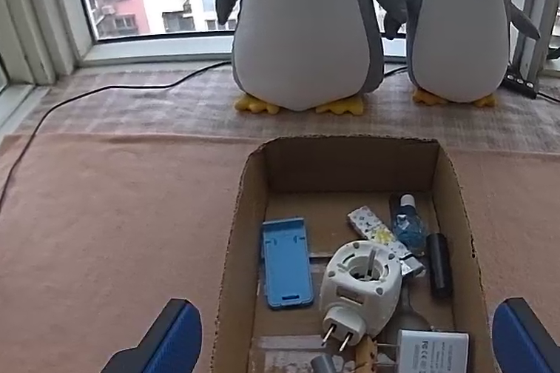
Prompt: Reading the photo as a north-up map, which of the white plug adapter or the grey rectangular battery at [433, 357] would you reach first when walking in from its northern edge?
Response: the white plug adapter

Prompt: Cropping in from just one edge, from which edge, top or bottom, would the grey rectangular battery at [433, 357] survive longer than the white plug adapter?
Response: top

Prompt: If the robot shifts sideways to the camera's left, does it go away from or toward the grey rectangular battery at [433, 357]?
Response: away from

